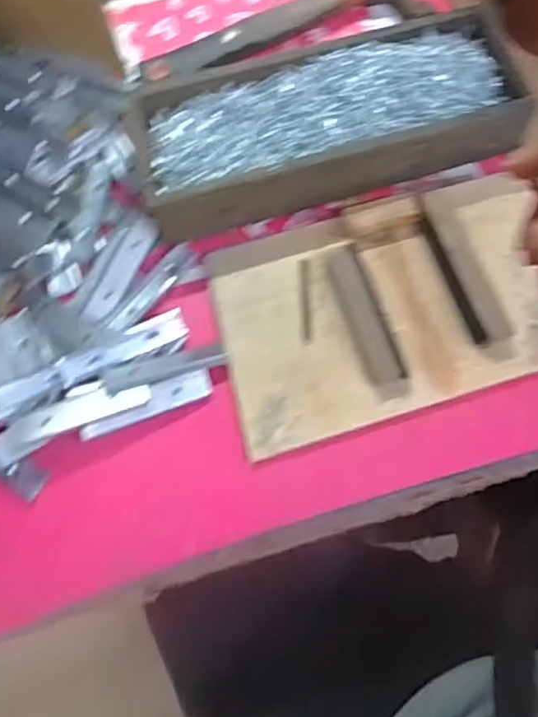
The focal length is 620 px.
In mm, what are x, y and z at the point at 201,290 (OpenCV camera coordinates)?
(-45, -52, 440)

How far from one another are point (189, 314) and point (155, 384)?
5.2 cm

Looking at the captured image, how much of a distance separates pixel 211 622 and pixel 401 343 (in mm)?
294

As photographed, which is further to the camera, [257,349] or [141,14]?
[141,14]

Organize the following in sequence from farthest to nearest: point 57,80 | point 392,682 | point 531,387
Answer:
point 392,682 → point 57,80 → point 531,387

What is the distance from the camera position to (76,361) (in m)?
0.42

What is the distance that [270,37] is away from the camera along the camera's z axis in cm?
47.4

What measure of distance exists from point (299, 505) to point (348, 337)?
10.8 cm

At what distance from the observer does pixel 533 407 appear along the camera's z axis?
40.4 centimetres

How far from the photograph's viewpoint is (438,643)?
21.56 inches

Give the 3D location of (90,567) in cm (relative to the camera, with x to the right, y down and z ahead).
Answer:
(-10.2, 11.5, 41.6)

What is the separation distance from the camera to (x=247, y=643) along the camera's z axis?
0.56 m

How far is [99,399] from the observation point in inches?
16.03

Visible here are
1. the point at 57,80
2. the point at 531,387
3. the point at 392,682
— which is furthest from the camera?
the point at 392,682

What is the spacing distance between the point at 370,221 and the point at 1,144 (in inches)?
11.25

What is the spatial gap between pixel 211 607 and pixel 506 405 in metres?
0.31

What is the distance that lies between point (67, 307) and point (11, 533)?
14.0 centimetres

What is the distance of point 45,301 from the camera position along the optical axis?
0.45m

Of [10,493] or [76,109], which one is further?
[76,109]

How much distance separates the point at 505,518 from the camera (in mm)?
633

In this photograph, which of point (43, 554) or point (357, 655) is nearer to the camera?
point (43, 554)

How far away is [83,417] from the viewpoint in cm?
40.5

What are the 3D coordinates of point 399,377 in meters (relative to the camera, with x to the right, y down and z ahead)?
(0.087, 0.008, 0.412)
